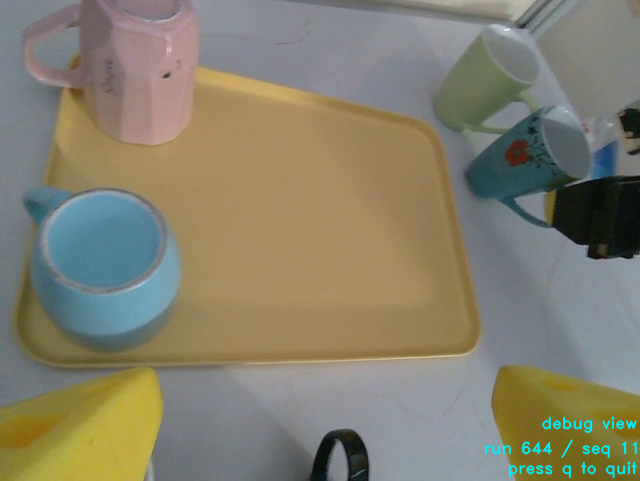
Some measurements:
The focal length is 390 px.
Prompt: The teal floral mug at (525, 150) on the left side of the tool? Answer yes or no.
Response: No.

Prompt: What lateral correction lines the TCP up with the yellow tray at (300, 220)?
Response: Left: 2.2 cm.

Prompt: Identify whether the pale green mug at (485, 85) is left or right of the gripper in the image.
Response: Right.

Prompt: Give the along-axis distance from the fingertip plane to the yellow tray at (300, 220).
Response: 26.4 cm.

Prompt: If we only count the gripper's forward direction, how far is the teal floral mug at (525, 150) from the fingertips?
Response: 32.3 cm.

